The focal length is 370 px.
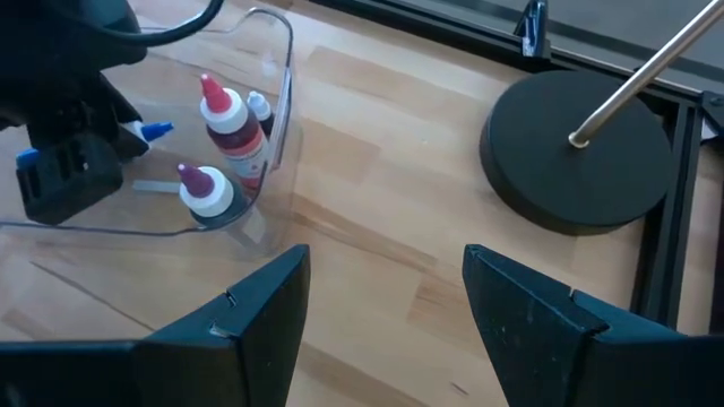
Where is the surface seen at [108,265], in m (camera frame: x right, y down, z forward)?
(-0.207, 0.052, 0.301)

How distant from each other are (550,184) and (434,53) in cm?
18.0

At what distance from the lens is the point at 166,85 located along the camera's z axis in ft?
1.22

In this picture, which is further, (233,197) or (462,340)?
(462,340)

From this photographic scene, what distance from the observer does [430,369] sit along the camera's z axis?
0.871 feet

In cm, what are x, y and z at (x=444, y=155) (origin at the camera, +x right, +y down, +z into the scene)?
(7.6, -4.2, 33.4)

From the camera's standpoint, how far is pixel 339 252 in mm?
301

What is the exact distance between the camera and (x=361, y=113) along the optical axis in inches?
13.91

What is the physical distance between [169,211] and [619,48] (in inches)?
72.94

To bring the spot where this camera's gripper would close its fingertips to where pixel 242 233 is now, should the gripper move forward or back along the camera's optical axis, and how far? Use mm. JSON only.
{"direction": "forward", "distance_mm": 143}

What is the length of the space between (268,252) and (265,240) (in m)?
0.01

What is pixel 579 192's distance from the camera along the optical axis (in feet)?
0.95

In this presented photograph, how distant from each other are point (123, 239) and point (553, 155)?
365 millimetres

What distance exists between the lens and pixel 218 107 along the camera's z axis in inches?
7.66

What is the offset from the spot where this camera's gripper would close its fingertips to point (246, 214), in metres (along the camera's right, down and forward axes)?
(-0.083, -0.011, 0.128)

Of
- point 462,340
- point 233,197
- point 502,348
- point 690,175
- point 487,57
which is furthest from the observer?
point 487,57

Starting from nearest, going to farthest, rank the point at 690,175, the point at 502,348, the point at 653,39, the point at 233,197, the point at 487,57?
the point at 502,348 < the point at 233,197 < the point at 690,175 < the point at 487,57 < the point at 653,39

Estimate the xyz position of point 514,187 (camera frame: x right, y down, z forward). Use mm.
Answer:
(123, -12, 295)

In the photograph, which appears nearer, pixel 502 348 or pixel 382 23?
pixel 502 348

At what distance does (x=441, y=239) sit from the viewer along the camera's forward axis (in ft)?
1.00

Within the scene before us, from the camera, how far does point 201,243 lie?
306mm

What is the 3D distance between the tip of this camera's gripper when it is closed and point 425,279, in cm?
19.1

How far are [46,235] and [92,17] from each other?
0.21 m

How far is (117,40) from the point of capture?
0.20m

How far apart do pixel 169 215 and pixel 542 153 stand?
0.32 meters

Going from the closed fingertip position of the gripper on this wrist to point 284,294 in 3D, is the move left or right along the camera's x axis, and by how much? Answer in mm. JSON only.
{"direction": "left", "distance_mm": 27}

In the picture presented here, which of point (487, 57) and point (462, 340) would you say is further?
point (487, 57)
